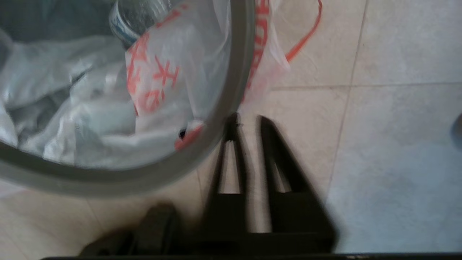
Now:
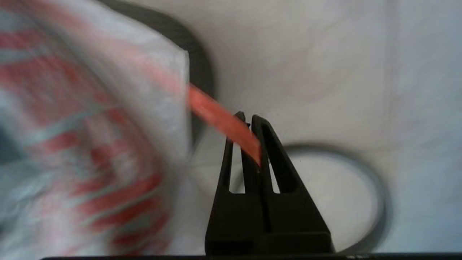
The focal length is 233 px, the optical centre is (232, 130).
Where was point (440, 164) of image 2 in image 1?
[384, 103]
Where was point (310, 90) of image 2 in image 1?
[302, 31]
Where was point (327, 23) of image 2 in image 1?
out of view
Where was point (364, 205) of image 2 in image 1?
[327, 135]
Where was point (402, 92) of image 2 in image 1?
[369, 42]
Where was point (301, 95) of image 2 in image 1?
[295, 35]
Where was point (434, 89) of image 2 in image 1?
[390, 42]
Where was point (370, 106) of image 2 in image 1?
[344, 51]
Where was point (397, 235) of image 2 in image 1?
[346, 160]
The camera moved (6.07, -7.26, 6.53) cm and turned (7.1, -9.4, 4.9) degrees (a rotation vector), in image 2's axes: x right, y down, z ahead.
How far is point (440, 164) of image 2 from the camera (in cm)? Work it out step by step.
Same point in image 1: (384, 103)
Lens distortion: small
Without the rotation = (384, 103) rotated by (-7.1, 9.4, -4.9) degrees = (441, 114)
Parallax in y = 114 - 164 = -50 px
Pixels from centre = 114 - 130 = -16 px
Depth = (focal length × move down - pixels from centre × move ahead) / parallax = (233 × (-7.26) - (-16) × 6.53) / (-50) = (-1691.58 - (-104.48)) / (-50) = -1587.1 / (-50) = 31.7 cm
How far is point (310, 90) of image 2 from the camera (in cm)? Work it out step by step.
Same point in image 1: (302, 31)
Lens distortion: small
Without the rotation = (302, 31) rotated by (-7.1, 9.4, -4.9) degrees = (334, 51)
Parallax in y = 51 - 90 = -39 px
Pixels from centre = 51 - 130 = -79 px
Depth = (focal length × move down - pixels from centre × move ahead) / parallax = (233 × (-7.26) - (-79) × 6.53) / (-39) = (-1691.58 - (-515.87)) / (-39) = -1175.71 / (-39) = 30.1 cm
